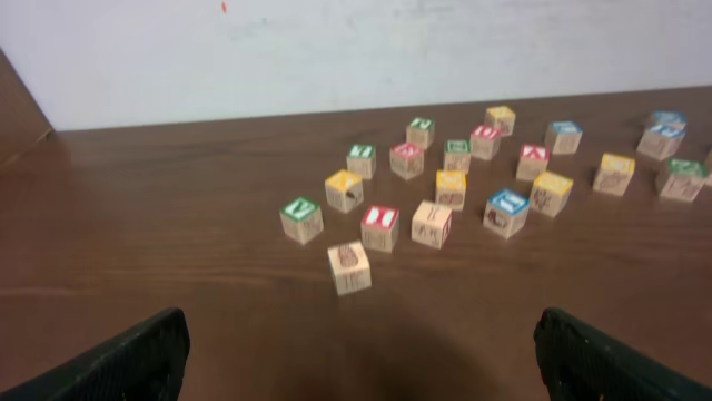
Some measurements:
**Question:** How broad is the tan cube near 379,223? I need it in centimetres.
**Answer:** That'd be about 3.5 centimetres.

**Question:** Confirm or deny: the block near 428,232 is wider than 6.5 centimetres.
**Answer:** No.

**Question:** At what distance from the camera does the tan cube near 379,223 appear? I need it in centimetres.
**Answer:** The tan cube near 379,223 sits about 33.4 centimetres away.

